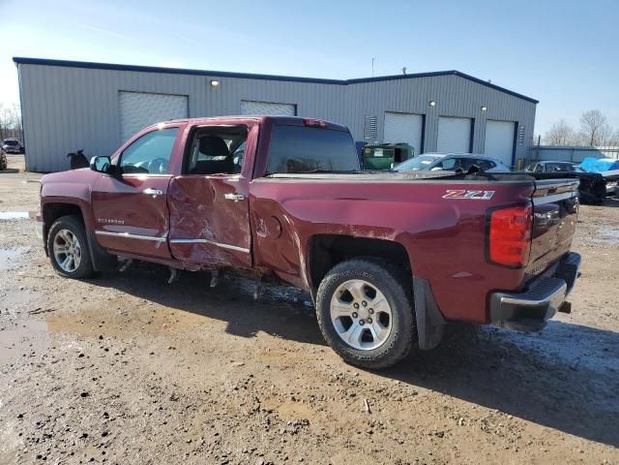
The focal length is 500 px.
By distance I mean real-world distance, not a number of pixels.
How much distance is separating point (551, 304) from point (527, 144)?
3648 cm

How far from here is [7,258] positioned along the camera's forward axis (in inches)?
295

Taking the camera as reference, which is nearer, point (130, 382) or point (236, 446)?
point (236, 446)

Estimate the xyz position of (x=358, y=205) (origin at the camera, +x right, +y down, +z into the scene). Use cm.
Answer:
(36, -20, 372)

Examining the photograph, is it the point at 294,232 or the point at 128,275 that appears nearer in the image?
the point at 294,232

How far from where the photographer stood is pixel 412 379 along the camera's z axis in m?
3.83

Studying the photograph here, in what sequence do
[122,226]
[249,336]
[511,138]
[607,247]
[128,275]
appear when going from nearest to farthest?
[249,336] < [122,226] < [128,275] < [607,247] < [511,138]

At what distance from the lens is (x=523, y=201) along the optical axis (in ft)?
10.2

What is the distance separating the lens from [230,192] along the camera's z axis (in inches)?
180

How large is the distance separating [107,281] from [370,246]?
387 cm

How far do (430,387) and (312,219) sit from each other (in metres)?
1.55

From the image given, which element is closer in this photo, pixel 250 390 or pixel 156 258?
pixel 250 390

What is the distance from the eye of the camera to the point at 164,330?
4.74 metres

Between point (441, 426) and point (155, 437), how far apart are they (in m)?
1.77

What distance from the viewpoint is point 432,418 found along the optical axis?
10.7 feet

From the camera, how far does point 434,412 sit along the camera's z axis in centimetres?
336

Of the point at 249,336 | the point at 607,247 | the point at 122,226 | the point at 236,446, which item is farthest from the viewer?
the point at 607,247

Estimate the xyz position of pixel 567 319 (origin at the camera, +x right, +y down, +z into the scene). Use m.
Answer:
(2.72, 0.91, 5.27)

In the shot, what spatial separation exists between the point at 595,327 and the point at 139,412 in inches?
171

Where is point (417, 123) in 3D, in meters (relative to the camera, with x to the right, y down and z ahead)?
(6.71, -6.77, 31.06)

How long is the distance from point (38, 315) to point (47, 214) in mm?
1877

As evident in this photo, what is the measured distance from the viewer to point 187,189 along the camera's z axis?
16.2ft

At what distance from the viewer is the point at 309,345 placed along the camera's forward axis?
14.6 ft
